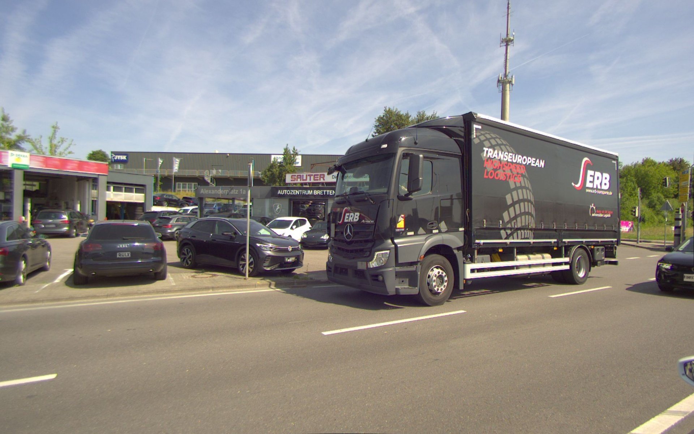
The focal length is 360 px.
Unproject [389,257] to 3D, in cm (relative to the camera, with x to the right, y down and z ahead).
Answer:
(79, 73, 714)

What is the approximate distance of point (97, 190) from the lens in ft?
86.2

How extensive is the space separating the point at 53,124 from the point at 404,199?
162 ft

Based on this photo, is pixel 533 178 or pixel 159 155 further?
pixel 159 155

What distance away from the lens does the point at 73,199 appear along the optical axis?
3007cm

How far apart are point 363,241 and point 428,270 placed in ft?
5.32

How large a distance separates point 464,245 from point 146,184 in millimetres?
33582

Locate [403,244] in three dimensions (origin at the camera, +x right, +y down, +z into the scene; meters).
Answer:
(1.05, 0.46, 6.97)

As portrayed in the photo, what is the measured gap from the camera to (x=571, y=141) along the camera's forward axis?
998cm

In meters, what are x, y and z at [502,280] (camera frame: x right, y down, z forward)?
(4.47, 1.71, 10.40)

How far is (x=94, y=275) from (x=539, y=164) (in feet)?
39.6

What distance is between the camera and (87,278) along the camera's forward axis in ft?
28.2

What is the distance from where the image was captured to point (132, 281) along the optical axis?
27.6ft

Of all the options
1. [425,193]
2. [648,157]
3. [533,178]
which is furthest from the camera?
[648,157]

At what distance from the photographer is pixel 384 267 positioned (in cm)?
743

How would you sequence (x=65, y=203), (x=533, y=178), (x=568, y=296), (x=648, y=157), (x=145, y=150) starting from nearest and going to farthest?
(x=568, y=296) → (x=533, y=178) → (x=65, y=203) → (x=145, y=150) → (x=648, y=157)

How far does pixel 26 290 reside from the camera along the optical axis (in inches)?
286

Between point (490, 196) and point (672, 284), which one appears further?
point (672, 284)

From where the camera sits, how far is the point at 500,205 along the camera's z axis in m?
8.24

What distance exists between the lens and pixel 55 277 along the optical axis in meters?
9.13

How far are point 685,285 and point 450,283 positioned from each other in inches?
273

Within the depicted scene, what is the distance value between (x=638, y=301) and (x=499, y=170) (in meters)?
3.76

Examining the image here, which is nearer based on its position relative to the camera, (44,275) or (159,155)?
(44,275)
